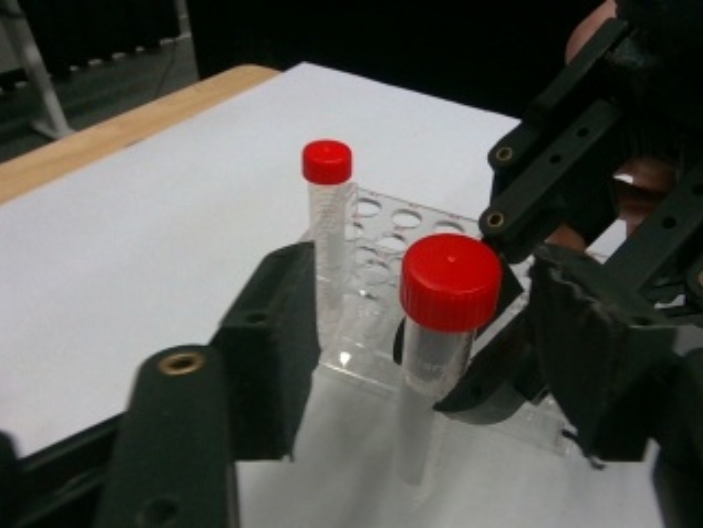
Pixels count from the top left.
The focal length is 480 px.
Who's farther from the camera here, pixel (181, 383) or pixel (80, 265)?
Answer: pixel (80, 265)
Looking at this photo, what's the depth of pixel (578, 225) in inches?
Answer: 5.8
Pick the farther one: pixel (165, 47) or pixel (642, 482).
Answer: pixel (165, 47)
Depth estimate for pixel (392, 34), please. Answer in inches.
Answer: 43.7
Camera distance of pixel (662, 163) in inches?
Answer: 5.4
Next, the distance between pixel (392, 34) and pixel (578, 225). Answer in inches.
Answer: 43.2
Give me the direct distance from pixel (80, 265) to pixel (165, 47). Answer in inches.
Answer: 98.9
